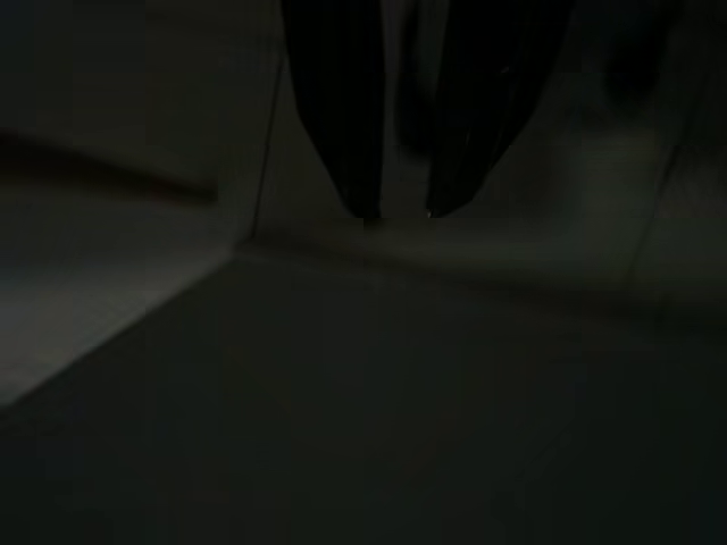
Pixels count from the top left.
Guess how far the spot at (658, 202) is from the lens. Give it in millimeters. 654 millimeters
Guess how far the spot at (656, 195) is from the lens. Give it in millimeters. 650 millimeters
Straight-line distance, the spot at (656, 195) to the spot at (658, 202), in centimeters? 1.2 centimeters
